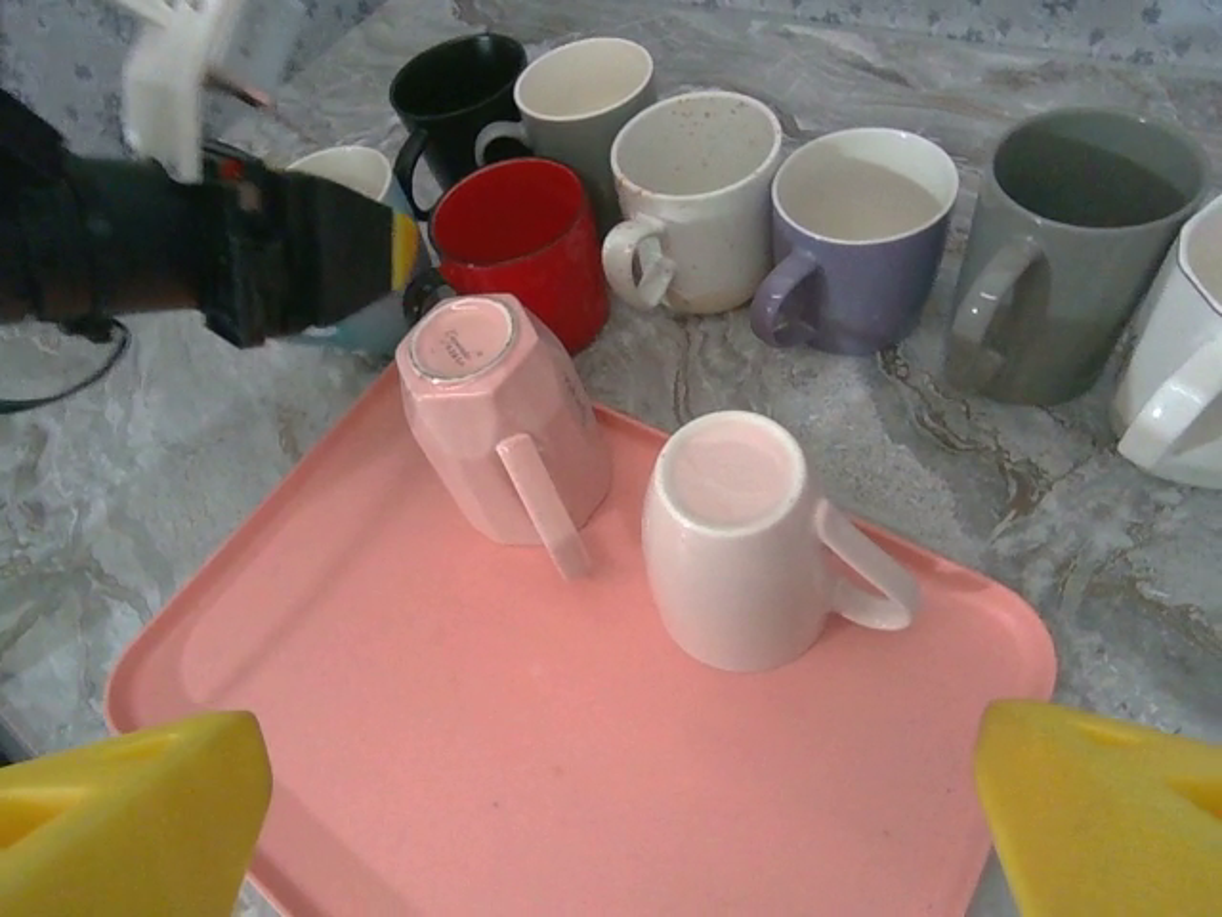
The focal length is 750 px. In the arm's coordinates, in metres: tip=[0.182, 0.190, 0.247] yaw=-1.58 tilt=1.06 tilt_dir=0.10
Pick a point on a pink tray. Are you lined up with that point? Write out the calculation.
Pink tray: pixel (493, 734)
Going straight down, the gripper lands at: (737, 896)
Offset right in the image ≈ -0.101 m
Offset up in the image ≈ 0.065 m
Image right, in the arm's axes = (cos(yaw), sin(yaw)) = (cos(-1.58), sin(-1.58)) = (-0.009, -1.000)
Image up, in the arm's axes = (-sin(yaw), cos(yaw)) = (1.000, -0.009)
Move = offset right × image right + offset up × image up = -0.101 × (-0.009, -1.000) + 0.065 × (1.000, -0.009) = (0.066, 0.100) m
New position = tip + move = (0.182, 0.190) + (0.066, 0.100) = (0.248, 0.290) m
Length of the move = √(0.066² + 0.100²) = 0.120 m
Lined up (within 0.02 m)? 0.120 ≥ 0.02, so no
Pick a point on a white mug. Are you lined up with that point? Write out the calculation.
White mug: pixel (1169, 396)
Going straight down, the gripper lands at: (737, 896)
Offset right in the image ≈ 0.168 m
Offset up in the image ≈ 0.138 m
Image right, in the arm's axes = (cos(yaw), sin(yaw)) = (cos(-1.58), sin(-1.58)) = (-0.009, -1.000)
Image up, in the arm's axes = (-sin(yaw), cos(yaw)) = (1.000, -0.009)
Move = offset right × image right + offset up × image up = 0.168 × (-0.009, -1.000) + 0.138 × (1.000, -0.009) = (0.136, -0.169) m
New position = tip + move = (0.182, 0.190) + (0.136, -0.169) = (0.318, 0.021) m
Length of the move = √(0.136² + (-0.169)²) = 0.217 m
Lined up (within 0.02 m)? 0.217 ≥ 0.02, so no
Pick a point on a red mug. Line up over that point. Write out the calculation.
Red mug: pixel (510, 230)
Going straight down, the gripper lands at: (737, 896)
Offset right in the image ≈ -0.095 m
Offset up in the image ≈ 0.342 m
Image right, in the arm's axes = (cos(yaw), sin(yaw)) = (cos(-1.58), sin(-1.58)) = (-0.009, -1.000)
Image up, in the arm's axes = (-sin(yaw), cos(yaw)) = (1.000, -0.009)
Move = offset right × image right + offset up × image up = -0.095 × (-0.009, -1.000) + 0.342 × (1.000, -0.009) = (0.343, 0.092) m
New position = tip + move = (0.182, 0.190) + (0.343, 0.092) = (0.525, 0.282) m
Length of the move = √(0.343² + 0.092²) = 0.355 m
Already lined up (within 0.02 m)? 0.355 ≥ 0.02, so no
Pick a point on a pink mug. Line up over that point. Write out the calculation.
Pink mug: pixel (503, 421)
Going straight down, the gripper lands at: (737, 896)
Offset right in the image ≈ -0.074 m
Offset up in the image ≈ 0.165 m
Image right, in the arm's axes = (cos(yaw), sin(yaw)) = (cos(-1.58), sin(-1.58)) = (-0.009, -1.000)
Image up, in the arm's axes = (-sin(yaw), cos(yaw)) = (1.000, -0.009)
Move = offset right × image right + offset up × image up = -0.074 × (-0.009, -1.000) + 0.165 × (1.000, -0.009) = (0.166, 0.073) m
New position = tip + move = (0.182, 0.190) + (0.166, 0.073) = (0.348, 0.263) m
Length of the move = √(0.166² + 0.073²) = 0.181 m
Already lined up (within 0.02 m)? 0.181 ≥ 0.02, so no
